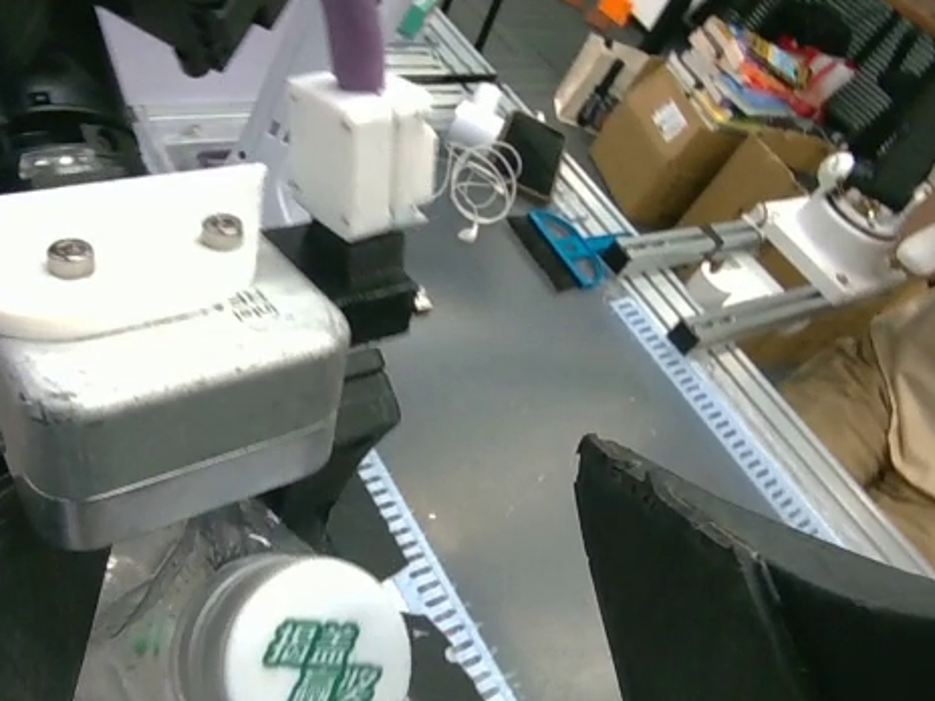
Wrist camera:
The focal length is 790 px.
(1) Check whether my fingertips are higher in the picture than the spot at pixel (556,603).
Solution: yes
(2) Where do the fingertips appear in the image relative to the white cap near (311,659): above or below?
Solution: above
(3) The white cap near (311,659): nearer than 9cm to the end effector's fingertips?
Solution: yes
